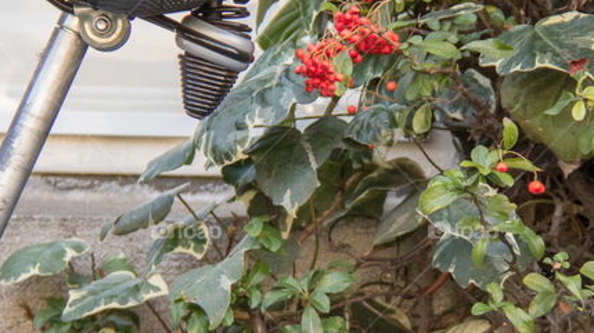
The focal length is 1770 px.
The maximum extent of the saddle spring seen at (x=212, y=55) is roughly 0.08 metres.
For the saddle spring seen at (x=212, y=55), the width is 0.05 metres.
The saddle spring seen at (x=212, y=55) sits 1.21 metres from the camera.
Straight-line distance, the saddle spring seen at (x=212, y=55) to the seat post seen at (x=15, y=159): 0.15 metres.
